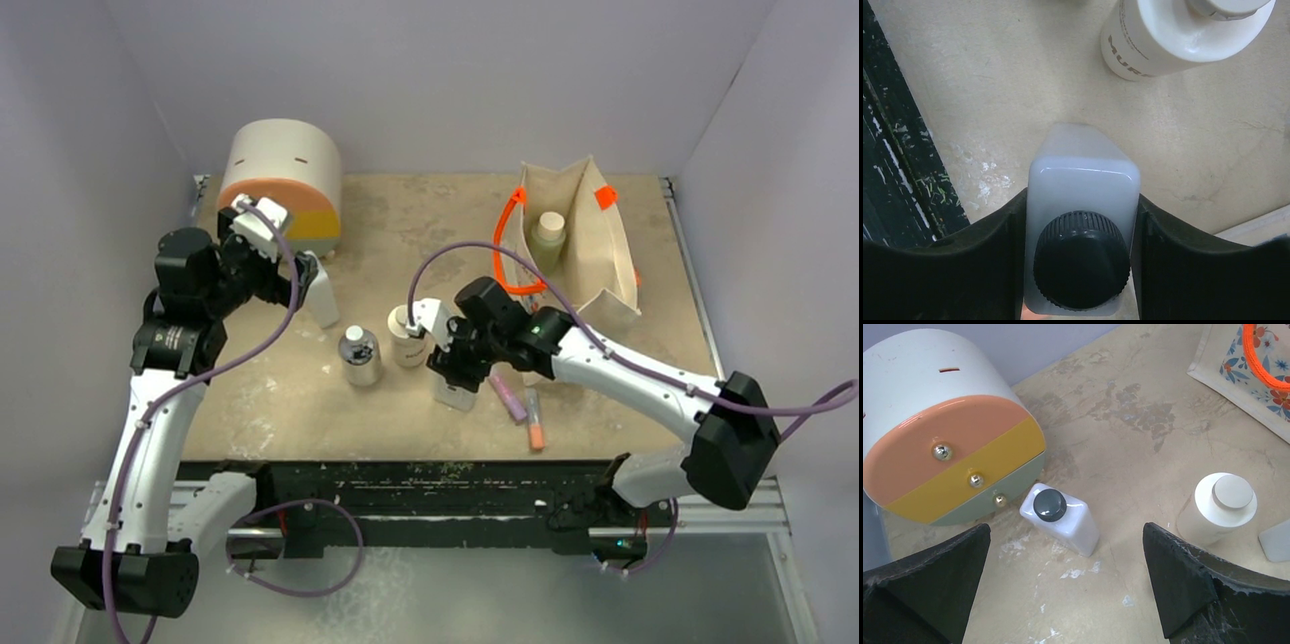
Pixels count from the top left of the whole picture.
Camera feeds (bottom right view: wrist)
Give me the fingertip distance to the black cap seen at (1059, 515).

5.4 inches, roughly.

